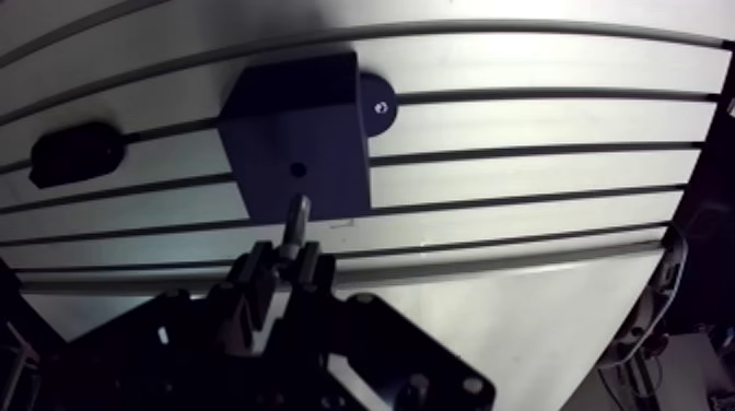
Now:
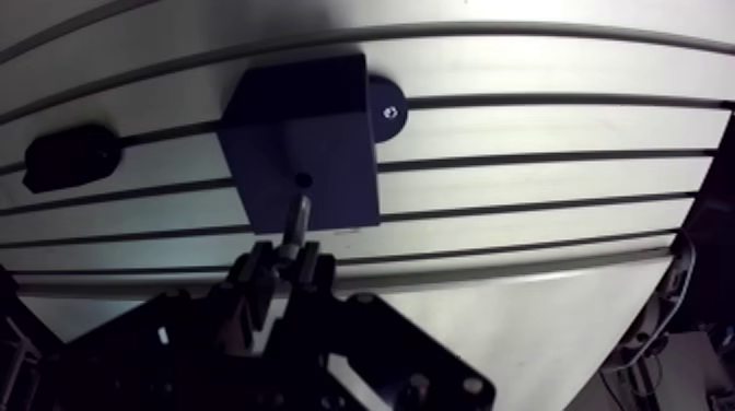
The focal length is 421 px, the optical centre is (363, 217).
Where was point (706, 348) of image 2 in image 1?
[706, 349]
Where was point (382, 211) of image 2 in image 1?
[374, 204]
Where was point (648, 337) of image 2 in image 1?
[643, 331]
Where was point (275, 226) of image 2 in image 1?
[274, 218]
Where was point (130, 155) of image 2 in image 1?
[134, 151]
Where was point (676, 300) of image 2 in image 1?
[669, 293]
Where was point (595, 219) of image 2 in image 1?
[585, 212]
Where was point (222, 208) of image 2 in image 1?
[222, 203]
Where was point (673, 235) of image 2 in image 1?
[663, 229]
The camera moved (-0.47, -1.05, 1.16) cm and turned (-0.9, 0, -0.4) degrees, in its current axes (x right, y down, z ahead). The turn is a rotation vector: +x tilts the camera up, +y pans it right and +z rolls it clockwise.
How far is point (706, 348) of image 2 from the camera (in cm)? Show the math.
Match in image 1: (706, 349)
Lens distortion: too large to triangulate
Estimated depth ≈ 235.0 cm
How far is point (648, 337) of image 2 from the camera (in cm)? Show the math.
Match in image 1: (643, 331)
Lens distortion: too large to triangulate
Estimated depth ≈ 44.2 cm
